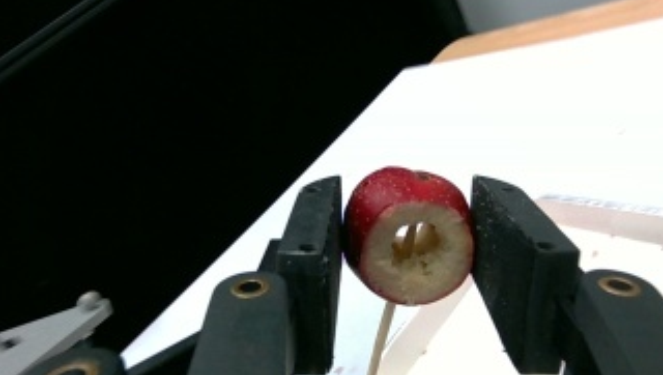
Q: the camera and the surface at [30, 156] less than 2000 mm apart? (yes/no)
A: yes
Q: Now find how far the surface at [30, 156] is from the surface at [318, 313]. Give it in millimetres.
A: around 1128 mm
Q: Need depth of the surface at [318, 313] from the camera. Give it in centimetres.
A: around 7.4 cm
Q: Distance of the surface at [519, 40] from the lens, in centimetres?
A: around 48.5 cm
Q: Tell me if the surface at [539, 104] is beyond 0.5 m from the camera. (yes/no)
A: no
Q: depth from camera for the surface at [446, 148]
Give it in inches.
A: around 15.6 in
